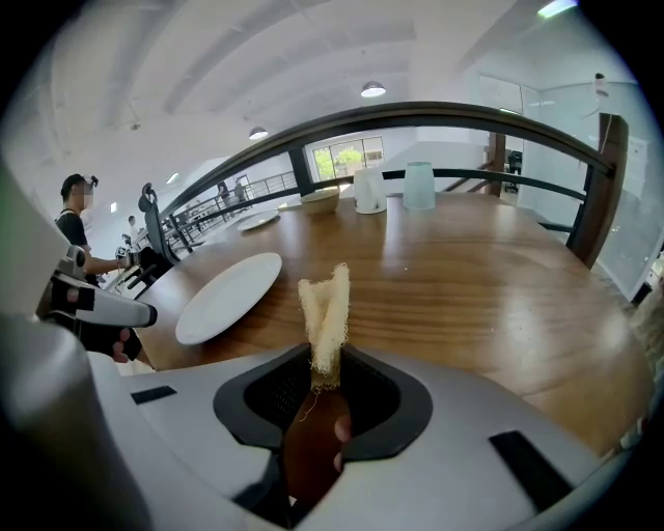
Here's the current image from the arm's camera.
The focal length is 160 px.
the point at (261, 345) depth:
0.128 m
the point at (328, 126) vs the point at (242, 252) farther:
the point at (328, 126)
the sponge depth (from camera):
0.116 m
